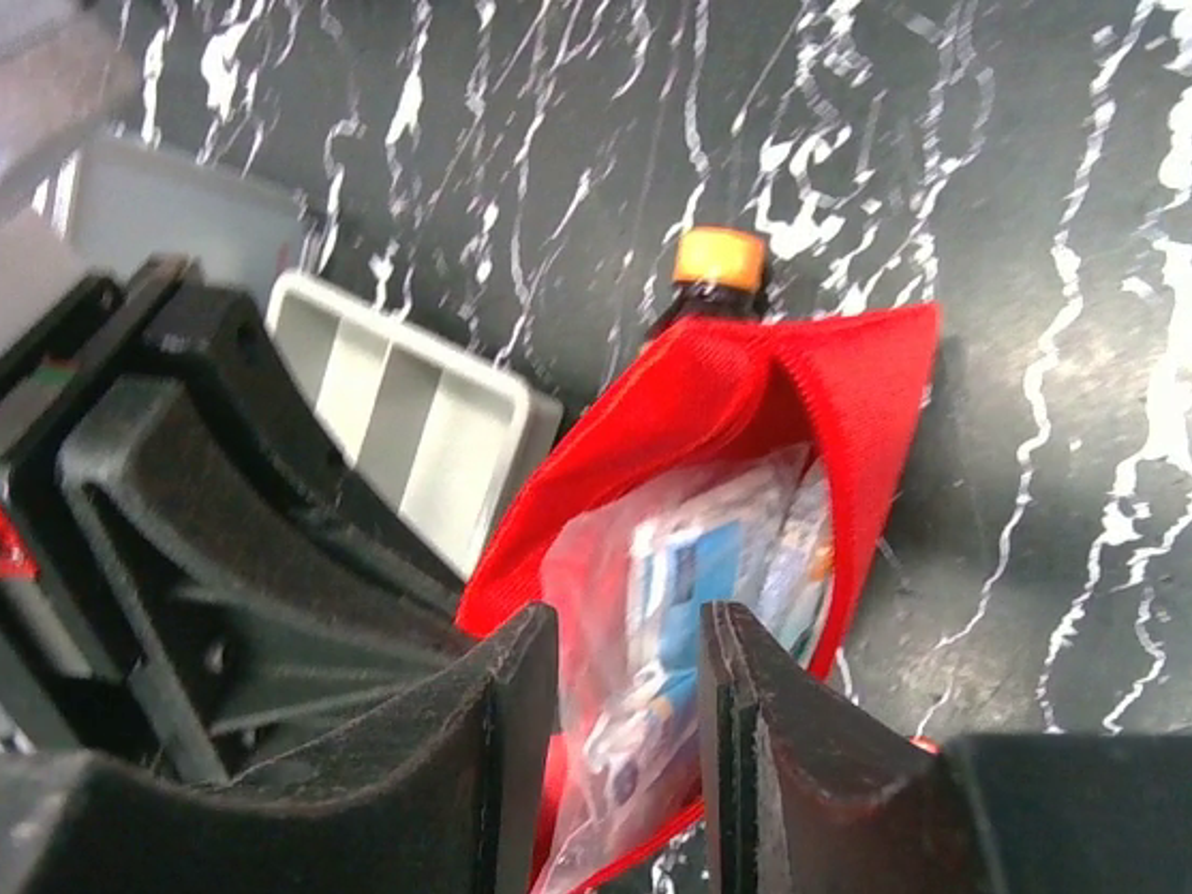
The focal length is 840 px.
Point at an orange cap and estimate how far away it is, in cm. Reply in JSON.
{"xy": [715, 255], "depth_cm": 27.3}
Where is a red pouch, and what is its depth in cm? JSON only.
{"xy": [720, 390], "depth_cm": 15.9}
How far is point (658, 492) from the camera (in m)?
0.176
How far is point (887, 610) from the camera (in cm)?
29.1
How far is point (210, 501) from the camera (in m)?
0.142
